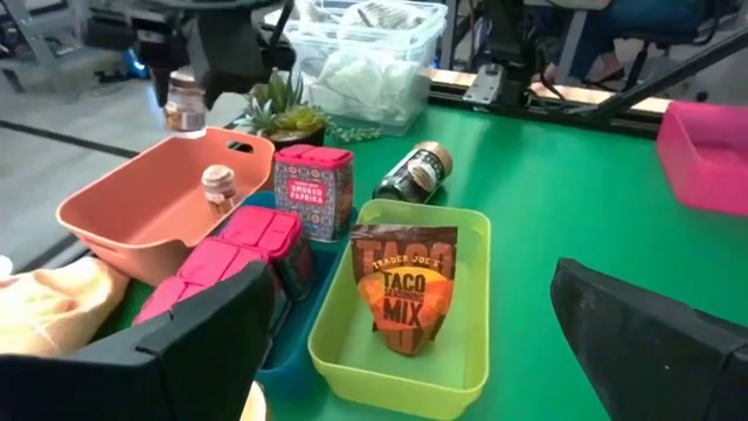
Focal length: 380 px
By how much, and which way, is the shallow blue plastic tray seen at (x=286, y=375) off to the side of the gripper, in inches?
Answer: left 2.9
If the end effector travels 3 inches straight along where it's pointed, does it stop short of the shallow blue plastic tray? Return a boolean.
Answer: true
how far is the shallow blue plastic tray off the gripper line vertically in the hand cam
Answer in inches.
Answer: down 5.6
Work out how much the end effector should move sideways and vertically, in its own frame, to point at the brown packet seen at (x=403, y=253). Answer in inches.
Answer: right 0.3, down 2.6
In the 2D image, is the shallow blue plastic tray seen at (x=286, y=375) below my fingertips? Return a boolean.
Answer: true
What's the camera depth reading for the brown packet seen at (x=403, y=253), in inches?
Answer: 11.0
